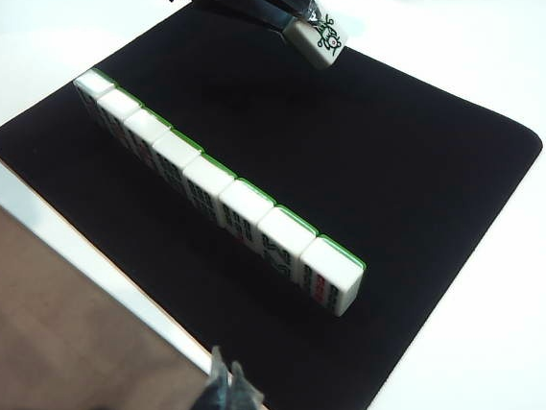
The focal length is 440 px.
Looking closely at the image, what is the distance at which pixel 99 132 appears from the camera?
0.37 meters

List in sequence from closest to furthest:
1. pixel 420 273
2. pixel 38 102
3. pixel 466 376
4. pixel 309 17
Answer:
1. pixel 466 376
2. pixel 420 273
3. pixel 309 17
4. pixel 38 102

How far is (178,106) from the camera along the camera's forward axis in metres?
0.38

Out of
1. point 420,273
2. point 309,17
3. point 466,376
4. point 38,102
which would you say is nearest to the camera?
point 466,376

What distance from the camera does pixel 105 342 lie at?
0.28 meters

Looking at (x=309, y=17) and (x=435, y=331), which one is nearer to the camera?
(x=435, y=331)

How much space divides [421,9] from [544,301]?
31.1cm

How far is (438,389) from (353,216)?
119 millimetres

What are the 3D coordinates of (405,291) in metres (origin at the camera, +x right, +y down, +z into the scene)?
(0.084, 0.055, 0.280)

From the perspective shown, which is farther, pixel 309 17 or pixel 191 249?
pixel 309 17

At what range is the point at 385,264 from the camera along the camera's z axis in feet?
0.95

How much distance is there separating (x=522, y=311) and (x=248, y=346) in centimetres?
17.0

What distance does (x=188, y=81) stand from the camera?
39.7cm

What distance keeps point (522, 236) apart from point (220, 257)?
20.6 cm

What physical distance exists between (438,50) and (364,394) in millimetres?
316

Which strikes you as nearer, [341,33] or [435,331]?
[435,331]

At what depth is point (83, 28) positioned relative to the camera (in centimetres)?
45.3

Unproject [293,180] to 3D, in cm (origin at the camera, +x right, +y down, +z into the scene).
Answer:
(1.5, -1.8, 33.0)

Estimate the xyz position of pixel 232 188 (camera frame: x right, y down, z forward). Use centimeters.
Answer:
(-2.6, -1.0, 27.5)

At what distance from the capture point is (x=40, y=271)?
30.6cm

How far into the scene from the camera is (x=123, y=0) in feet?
1.57

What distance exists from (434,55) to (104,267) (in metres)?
0.34

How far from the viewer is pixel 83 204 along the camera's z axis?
32.8 cm
